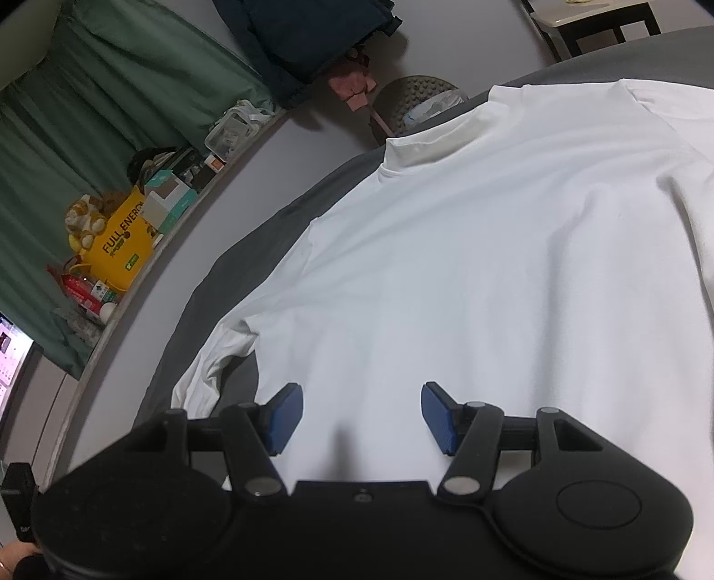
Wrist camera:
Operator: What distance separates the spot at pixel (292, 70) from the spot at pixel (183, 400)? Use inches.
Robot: 46.1
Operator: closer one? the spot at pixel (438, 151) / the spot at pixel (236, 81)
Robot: spot at pixel (438, 151)
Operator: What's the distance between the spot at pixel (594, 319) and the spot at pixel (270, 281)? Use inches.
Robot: 15.1
